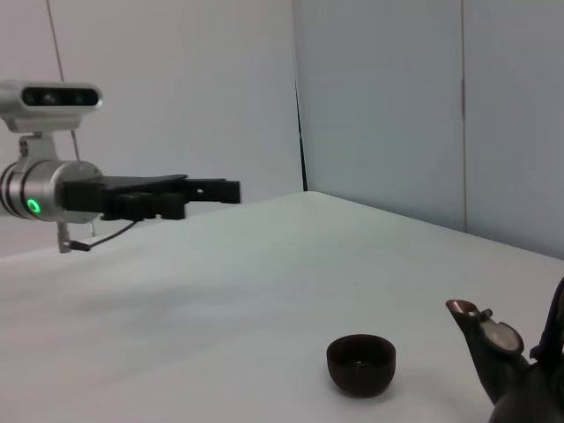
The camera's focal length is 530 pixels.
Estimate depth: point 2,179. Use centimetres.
It's 46.7 centimetres away.

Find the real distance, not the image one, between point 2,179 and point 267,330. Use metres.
My estimate is 0.271 metres.

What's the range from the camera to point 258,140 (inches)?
I'd estimate 38.7 inches.

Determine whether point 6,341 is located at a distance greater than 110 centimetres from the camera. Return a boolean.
false

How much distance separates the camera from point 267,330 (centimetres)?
It's about 50.6 centimetres away.

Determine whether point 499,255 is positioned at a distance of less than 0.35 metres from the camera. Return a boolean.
false

